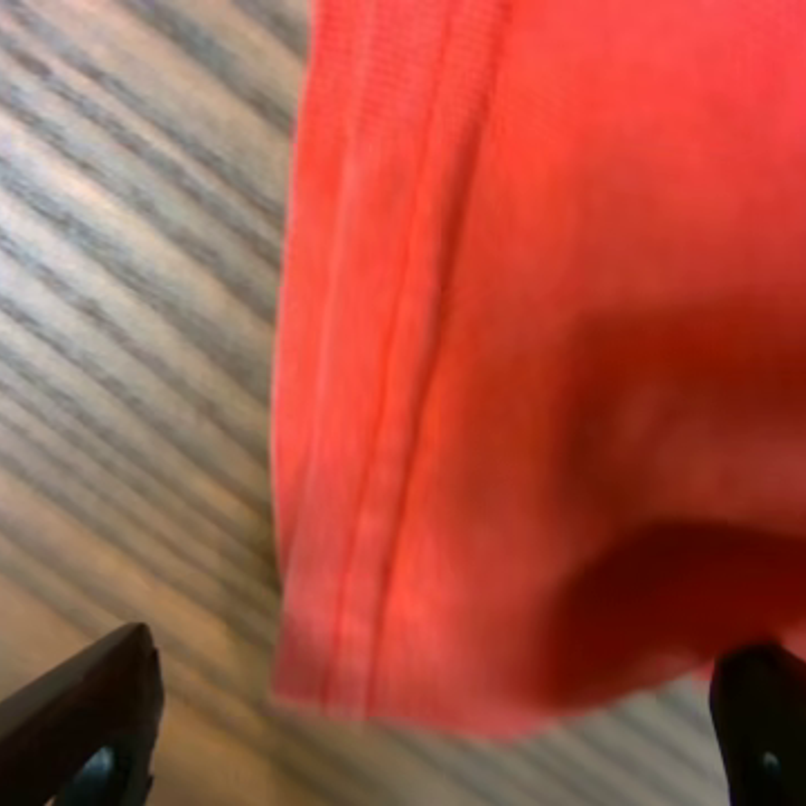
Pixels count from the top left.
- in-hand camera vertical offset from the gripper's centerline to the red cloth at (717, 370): 3.7 centimetres up
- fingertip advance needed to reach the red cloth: 1.1 centimetres
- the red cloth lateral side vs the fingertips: right
